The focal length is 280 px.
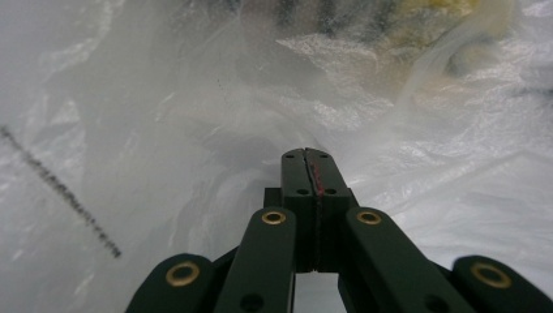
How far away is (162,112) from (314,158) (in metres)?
0.089

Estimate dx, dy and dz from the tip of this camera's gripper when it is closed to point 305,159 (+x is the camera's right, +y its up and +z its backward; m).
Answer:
(0.003, 0.006, -0.005)

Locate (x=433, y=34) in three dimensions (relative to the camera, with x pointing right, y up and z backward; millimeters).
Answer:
(93, 73, -167)

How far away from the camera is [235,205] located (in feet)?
0.527

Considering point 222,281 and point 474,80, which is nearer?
point 222,281

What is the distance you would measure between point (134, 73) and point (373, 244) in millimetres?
144

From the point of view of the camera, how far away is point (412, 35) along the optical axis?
6.52 inches

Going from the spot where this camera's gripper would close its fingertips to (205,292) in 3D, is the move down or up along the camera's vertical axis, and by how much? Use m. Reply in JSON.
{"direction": "down", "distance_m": 0.018}

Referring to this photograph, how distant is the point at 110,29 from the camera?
0.498ft

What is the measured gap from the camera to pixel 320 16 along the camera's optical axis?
16.2 cm

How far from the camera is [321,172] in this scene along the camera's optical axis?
96 mm

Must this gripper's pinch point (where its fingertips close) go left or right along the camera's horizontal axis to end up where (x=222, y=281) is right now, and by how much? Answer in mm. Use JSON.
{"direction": "left", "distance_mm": 22}

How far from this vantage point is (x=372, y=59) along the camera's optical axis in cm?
16.4

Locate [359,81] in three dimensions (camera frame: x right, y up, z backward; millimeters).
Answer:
(48, 44, -163)

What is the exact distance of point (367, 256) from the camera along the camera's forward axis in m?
0.061

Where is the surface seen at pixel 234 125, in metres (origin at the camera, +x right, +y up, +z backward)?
(-0.024, 0.017, -0.159)

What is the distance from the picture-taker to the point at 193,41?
0.157 meters

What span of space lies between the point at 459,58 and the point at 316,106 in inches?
3.65

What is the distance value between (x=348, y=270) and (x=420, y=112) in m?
0.124

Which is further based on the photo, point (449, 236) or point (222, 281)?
point (449, 236)

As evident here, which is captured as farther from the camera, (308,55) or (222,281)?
(308,55)

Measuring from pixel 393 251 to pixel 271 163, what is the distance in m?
0.106

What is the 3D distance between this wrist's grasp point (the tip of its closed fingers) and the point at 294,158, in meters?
0.008

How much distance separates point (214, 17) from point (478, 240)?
0.199 meters

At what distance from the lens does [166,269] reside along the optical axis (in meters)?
0.059
